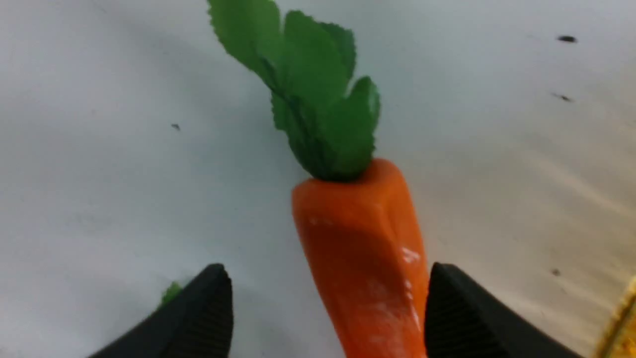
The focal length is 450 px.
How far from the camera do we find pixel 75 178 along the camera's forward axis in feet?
0.550

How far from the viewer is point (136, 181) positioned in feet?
0.545

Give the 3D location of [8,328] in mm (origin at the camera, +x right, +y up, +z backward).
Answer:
(-116, -53, -166)

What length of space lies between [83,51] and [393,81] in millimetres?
116

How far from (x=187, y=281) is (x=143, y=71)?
0.079m

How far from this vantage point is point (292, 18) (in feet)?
0.526

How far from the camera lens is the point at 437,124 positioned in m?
0.160

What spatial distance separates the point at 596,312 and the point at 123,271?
166 millimetres

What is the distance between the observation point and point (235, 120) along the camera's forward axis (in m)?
0.165

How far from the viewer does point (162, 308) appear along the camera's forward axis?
8.8cm

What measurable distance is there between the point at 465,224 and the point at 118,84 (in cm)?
13.7

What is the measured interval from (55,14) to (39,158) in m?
0.055

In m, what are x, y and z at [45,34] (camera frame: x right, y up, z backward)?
(-0.104, 0.057, -0.171)

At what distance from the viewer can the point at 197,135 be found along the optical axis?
0.165 m

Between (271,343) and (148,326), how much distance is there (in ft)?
0.272

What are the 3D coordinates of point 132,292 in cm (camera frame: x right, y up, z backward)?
(-6.8, -3.9, -16.4)

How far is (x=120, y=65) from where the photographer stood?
0.553ft

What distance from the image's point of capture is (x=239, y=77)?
0.543 feet
